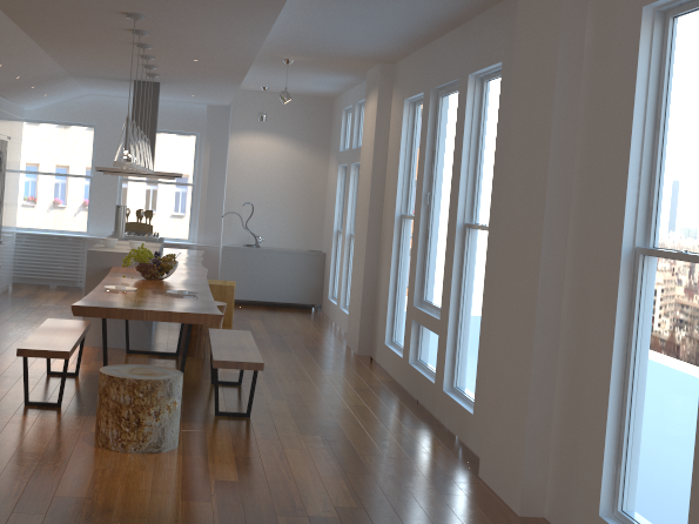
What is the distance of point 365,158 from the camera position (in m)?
9.98

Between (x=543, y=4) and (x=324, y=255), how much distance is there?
321 inches

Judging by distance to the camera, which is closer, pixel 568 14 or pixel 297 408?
pixel 568 14

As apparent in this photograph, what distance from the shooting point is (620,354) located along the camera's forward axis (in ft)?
14.5

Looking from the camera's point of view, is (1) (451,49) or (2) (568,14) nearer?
(2) (568,14)

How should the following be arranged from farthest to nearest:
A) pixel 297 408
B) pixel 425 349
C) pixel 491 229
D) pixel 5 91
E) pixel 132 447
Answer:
pixel 5 91 > pixel 425 349 > pixel 297 408 > pixel 491 229 > pixel 132 447

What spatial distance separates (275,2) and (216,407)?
2559mm

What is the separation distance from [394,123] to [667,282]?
5450mm

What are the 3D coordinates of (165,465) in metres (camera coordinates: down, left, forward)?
(1.05, 0.95, 5.38)

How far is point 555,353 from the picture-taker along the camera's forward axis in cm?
503

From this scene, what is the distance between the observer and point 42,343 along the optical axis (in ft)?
21.3

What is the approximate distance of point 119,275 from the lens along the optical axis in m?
8.10

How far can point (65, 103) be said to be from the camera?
44.0ft

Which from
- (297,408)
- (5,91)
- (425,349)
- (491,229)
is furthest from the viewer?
(5,91)

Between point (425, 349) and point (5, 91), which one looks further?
point (5, 91)

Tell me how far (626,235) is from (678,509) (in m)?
1.11

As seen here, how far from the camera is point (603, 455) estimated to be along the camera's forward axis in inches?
175

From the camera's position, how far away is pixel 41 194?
44.5 feet

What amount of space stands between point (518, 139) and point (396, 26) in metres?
2.36

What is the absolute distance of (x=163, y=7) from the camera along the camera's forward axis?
628 centimetres

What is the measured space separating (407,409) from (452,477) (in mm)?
1738

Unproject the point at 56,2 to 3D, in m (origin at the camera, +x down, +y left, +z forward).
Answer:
(-1.62, 1.83, 6.37)

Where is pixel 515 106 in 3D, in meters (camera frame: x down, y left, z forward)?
(-0.82, -0.87, 5.52)
